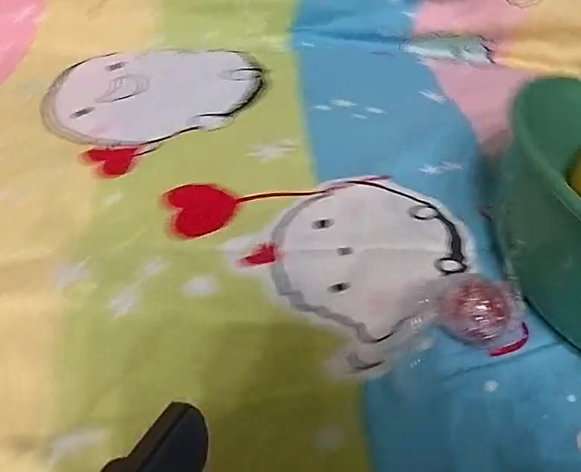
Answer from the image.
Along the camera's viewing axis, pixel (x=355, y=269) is 22.5 centimetres out.
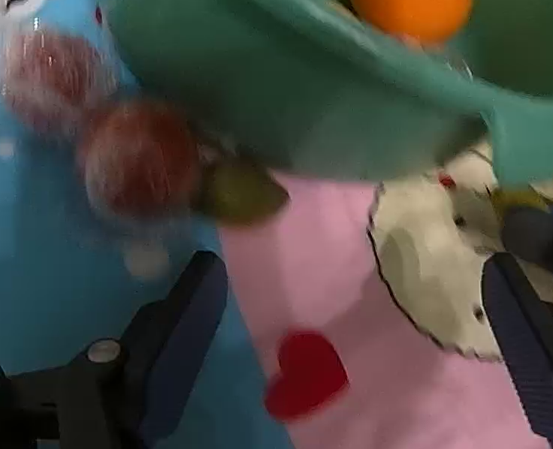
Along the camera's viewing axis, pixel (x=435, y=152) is 11.7 centimetres out.
